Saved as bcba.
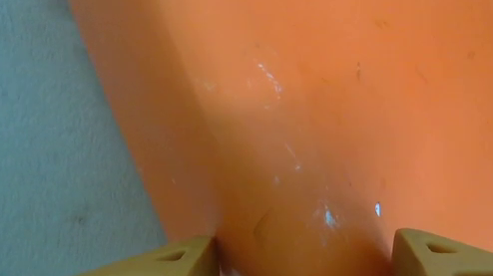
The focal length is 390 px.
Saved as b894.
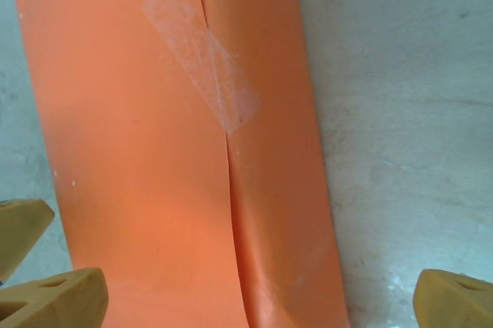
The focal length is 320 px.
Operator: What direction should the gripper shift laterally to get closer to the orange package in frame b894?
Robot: Left.
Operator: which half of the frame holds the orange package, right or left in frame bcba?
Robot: Right.
